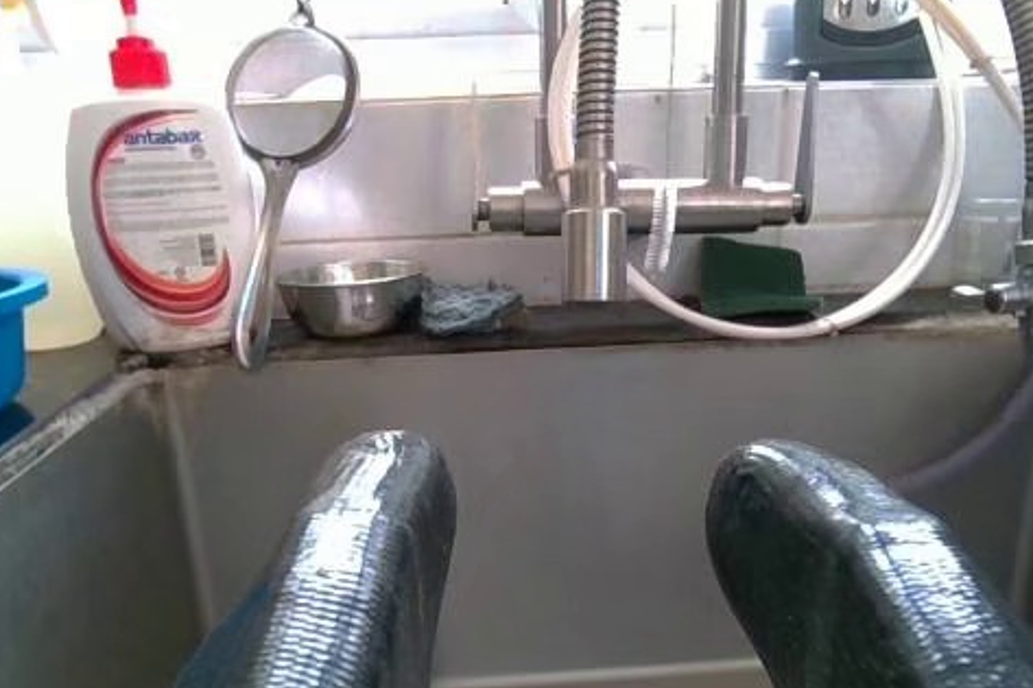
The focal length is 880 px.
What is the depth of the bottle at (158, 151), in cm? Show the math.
Actual size ≈ 15.5 cm
Edges: (154, 44), (168, 350)
Size in the image = sqrt((168 - 154)^2 + (350 - 44)^2) = 306 px
Depth = focal length * actual size / size in the image = 880 * 15.5 / 306 = 44.6 cm
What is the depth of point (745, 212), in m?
0.48
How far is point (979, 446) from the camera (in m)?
0.52
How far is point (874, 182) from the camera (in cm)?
52.1
